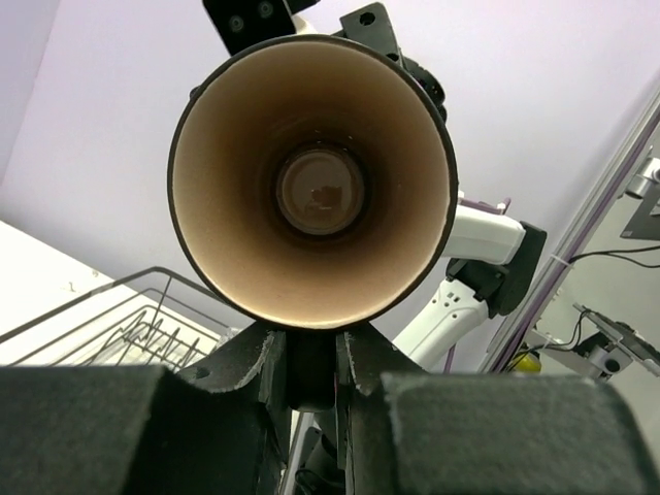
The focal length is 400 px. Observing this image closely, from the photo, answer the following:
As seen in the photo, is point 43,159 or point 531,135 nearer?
point 531,135

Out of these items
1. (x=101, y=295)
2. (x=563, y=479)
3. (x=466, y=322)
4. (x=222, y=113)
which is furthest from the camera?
(x=101, y=295)

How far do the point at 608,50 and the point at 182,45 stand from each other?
2.491ft

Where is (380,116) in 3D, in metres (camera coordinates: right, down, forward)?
(0.012, -0.036, 0.108)

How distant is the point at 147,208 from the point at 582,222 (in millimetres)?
819

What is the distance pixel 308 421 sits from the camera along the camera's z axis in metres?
0.635

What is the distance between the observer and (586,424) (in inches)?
1.31

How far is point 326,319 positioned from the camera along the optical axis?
101mm

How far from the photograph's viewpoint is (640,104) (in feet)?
2.299

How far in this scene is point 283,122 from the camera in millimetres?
123

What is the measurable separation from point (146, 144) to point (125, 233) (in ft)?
0.600

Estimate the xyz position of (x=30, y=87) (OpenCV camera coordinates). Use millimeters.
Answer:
(-579, -309, 752)

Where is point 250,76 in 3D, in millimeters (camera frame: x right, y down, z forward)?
(-20, -41, 94)

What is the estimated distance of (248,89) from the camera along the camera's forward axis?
0.097 meters

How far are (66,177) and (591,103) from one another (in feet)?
3.283

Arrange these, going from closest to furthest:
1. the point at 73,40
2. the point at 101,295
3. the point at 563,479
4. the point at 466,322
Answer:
the point at 563,479 → the point at 466,322 → the point at 101,295 → the point at 73,40

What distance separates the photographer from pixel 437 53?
0.705 m

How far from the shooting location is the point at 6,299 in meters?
0.573

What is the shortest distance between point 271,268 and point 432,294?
69.8cm

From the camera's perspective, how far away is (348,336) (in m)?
0.097

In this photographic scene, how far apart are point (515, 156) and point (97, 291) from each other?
0.734 metres

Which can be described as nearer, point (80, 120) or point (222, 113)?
point (222, 113)

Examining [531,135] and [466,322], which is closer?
[466,322]
